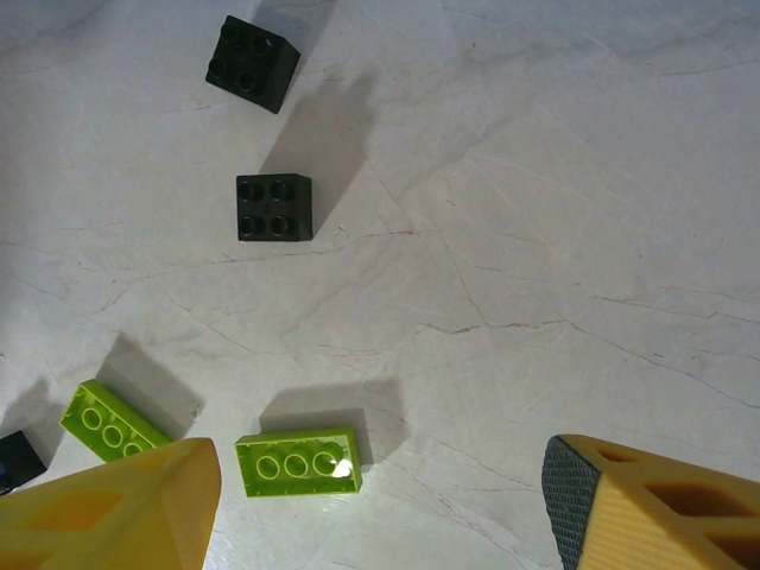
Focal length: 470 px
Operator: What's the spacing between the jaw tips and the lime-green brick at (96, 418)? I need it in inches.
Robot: About 9.7 inches straight-line.
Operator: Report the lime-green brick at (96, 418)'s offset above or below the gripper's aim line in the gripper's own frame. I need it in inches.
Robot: You'd move 4.6 inches down.
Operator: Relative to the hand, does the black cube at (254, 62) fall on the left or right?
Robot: Left.
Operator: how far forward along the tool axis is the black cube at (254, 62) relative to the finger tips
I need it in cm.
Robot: Roughly 16.6 centimeters ahead of the tips.
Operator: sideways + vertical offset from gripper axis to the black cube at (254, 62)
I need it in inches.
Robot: You'd move 2.2 inches left and 2.8 inches up.
